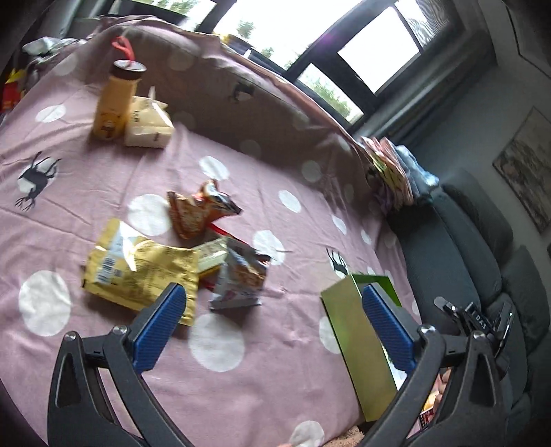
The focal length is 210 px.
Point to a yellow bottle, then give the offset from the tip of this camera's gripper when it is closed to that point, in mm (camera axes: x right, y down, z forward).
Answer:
(115, 102), offset (-256, -229, 88)

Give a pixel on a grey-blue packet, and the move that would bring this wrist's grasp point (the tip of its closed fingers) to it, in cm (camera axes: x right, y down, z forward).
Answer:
(240,279), offset (-4.0, 2.7, 10.2)

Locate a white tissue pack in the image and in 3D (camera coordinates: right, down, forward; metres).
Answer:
(148, 127), at (-0.218, -0.167, 0.283)

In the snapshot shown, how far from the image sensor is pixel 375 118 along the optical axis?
1.29 m

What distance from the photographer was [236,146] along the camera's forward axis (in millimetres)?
526

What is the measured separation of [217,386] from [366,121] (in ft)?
5.56

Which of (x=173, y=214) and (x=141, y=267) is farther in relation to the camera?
(x=173, y=214)

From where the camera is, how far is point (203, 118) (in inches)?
18.65

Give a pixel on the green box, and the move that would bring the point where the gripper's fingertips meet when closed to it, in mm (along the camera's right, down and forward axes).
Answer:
[358,340], offset (129, 147, 148)

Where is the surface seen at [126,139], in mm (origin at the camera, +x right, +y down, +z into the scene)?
(-252, -145, 268)

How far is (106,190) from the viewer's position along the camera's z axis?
0.707ft

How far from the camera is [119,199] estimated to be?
0.23m

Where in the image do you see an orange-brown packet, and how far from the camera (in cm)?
[199, 213], 26.4 cm

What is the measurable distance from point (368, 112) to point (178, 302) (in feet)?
5.40

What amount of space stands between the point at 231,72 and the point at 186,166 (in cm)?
31.1

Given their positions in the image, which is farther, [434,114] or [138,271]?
[434,114]

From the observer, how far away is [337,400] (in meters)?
0.22

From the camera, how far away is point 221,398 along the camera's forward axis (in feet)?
0.51

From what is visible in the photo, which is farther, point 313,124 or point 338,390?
point 313,124

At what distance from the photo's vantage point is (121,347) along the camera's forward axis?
0.05 meters

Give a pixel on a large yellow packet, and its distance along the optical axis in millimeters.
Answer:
[137, 271], 167 millimeters

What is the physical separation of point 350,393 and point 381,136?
56.03 inches

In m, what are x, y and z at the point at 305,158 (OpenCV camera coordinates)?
(0.090, -0.207, 0.631)
